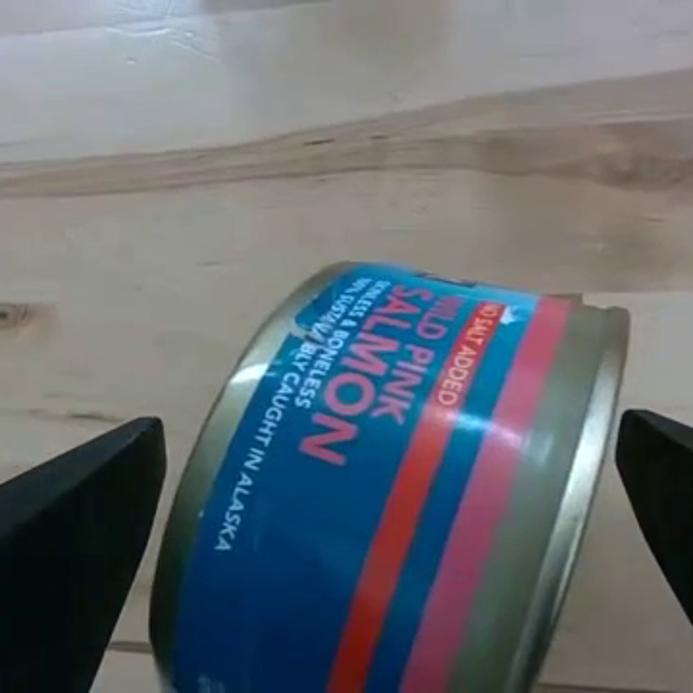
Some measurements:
**Question:** Distance between end-effector fingertips and the blue-and-red labelled tin can at pixel [382, 501]? No need to be exact. Write numbers in words.
**Answer:** Four centimetres.

